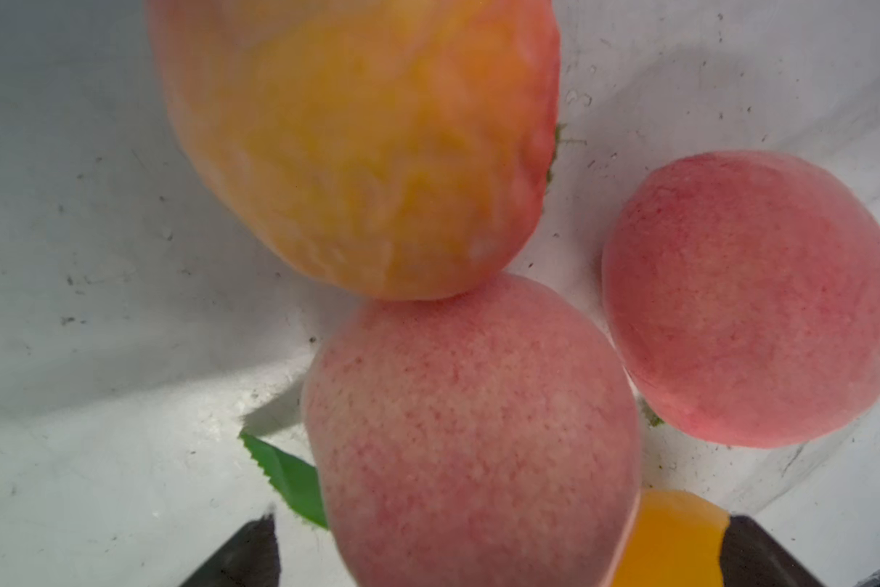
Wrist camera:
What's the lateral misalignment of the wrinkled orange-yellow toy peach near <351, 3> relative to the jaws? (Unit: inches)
Left 0.7 in
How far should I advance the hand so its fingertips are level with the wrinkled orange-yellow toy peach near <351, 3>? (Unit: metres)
0.009 m
